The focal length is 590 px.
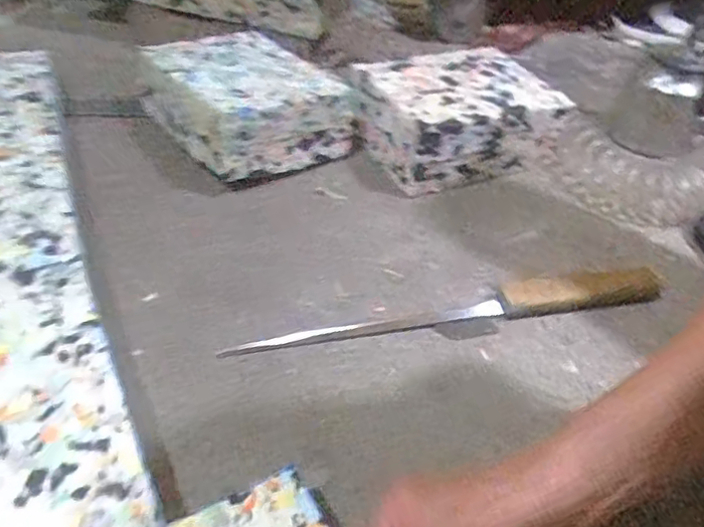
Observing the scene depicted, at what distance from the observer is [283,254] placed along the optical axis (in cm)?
56.4

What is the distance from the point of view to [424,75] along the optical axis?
27.38 inches

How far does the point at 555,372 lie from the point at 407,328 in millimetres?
130

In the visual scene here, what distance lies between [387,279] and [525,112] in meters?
0.258

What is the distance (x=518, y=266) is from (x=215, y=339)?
0.306 m

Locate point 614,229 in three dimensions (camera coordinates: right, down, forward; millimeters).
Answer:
(292, -37, 650)

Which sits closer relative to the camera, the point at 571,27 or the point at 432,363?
the point at 432,363

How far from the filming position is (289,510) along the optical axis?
343 mm

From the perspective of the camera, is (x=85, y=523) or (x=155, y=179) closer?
(x=85, y=523)

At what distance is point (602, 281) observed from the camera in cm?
56.2

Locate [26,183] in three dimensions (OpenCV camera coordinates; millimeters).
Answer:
(-299, -73, 539)

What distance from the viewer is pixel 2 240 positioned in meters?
0.485

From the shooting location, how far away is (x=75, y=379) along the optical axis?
39.8cm

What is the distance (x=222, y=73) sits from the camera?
0.637 meters

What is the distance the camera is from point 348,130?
2.230 ft

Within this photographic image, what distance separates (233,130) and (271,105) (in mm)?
49

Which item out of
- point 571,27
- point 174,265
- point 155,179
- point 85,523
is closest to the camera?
point 85,523

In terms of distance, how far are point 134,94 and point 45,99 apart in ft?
0.326

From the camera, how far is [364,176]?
67.9 centimetres

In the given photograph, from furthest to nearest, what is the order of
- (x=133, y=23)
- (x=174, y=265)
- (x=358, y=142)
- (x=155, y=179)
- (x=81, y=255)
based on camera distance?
(x=133, y=23), (x=358, y=142), (x=155, y=179), (x=174, y=265), (x=81, y=255)

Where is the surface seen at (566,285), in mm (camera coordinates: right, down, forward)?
(202, 20, 553)

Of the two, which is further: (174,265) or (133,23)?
(133,23)

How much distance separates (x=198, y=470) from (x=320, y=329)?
0.153 meters
